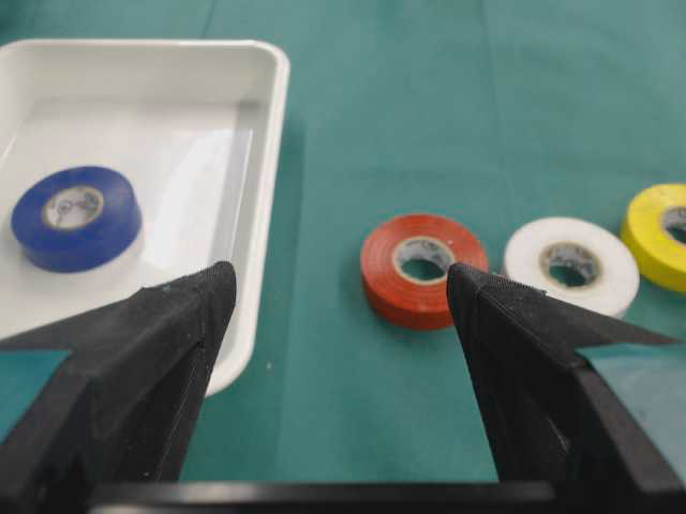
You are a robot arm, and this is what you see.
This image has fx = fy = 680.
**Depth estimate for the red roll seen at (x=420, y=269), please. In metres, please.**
About 0.421 metres.

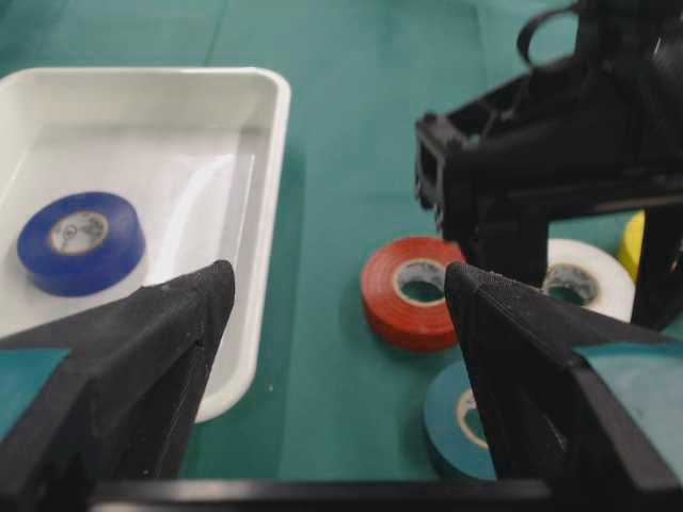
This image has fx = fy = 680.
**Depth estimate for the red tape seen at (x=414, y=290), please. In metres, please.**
About 0.421 metres.

